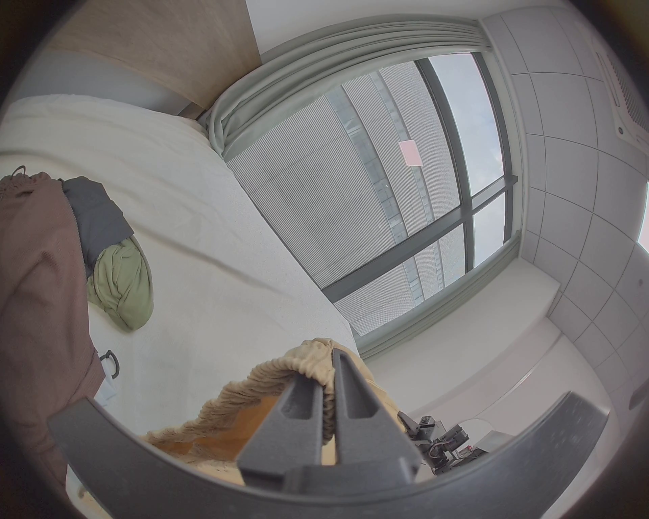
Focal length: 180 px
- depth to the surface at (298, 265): 3.8 feet.
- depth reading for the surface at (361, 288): 4.9 feet.
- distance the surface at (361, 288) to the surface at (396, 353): 3.6 feet.
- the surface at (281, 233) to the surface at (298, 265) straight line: 0.9 feet.
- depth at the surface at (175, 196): 1.2 feet.
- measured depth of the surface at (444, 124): 3.4 feet.
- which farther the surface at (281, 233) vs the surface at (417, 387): The surface at (417, 387).
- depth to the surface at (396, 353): 6.1 feet.
